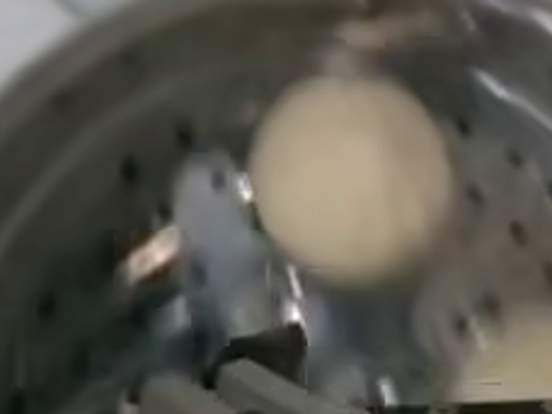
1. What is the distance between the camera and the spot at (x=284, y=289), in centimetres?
Estimated at 30.3 cm.
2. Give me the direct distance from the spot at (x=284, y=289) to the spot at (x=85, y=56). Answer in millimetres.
It comes to 110 mm.
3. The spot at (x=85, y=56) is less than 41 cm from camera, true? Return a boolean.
true
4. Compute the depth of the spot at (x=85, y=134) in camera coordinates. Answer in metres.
Its depth is about 0.277 m.
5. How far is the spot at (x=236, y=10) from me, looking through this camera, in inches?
It's about 10.4 in away.
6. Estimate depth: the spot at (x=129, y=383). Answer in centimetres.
Maybe 29.9 cm.
